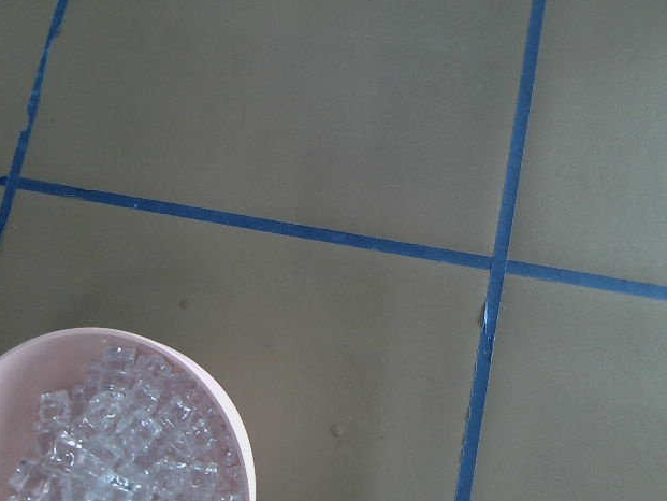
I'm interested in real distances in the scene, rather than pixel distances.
Question: Please compute the straight-line distance between the spot at pixel (193, 76) and the spot at pixel (44, 433). A rough figure will do.
Answer: I get 30 centimetres.

Question: closer one? the spot at pixel (157, 28) / the spot at pixel (84, 411)
Answer: Looks like the spot at pixel (84, 411).

Question: closer to camera: the spot at pixel (193, 76) or the spot at pixel (44, 433)?
Answer: It's the spot at pixel (44, 433).

Question: Tell me the distance from the camera to the spot at pixel (445, 486). A rough figure will do.
Answer: Depth: 36 centimetres.

Question: Kindly provide the distance between the spot at pixel (84, 411) and the spot at pixel (524, 99). A rough figure will do.
Answer: About 40 centimetres.

Question: How far off is the spot at pixel (69, 226) from whoever took this picture? A rough figure will do.
Answer: The camera is 41 centimetres from the spot at pixel (69, 226).

Question: At what distance from the camera does the spot at pixel (524, 99) appear? A rough figure will do.
Answer: Looks like 39 centimetres.

